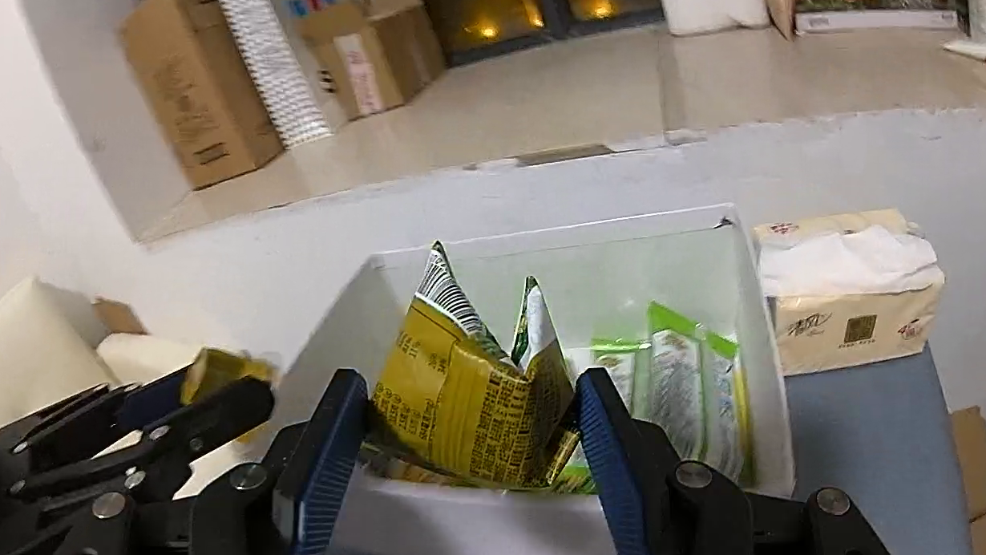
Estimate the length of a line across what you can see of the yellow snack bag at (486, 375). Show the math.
True size ≈ 4.3 cm
Opposite edges: (397, 339), (568, 408)
Size in pixels = sqrt((568 - 397)^2 + (408 - 339)^2) = 184 px
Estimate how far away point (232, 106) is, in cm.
76.8
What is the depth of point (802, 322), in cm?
25.8
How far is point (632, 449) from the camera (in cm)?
8.2
